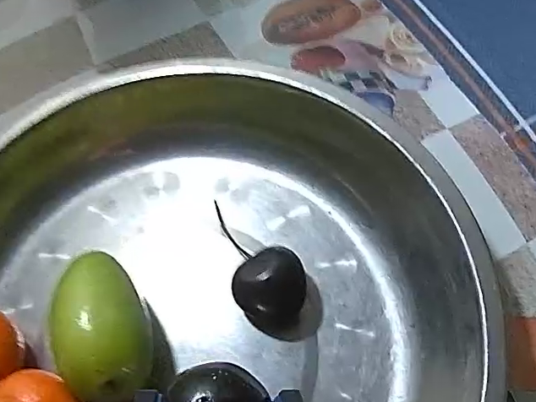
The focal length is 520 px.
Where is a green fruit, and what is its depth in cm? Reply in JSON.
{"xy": [99, 327], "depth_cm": 17.0}
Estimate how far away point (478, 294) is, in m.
0.149
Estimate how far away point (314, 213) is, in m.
0.204
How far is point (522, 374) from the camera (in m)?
0.164
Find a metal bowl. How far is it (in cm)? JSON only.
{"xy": [123, 163], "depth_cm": 22.8}
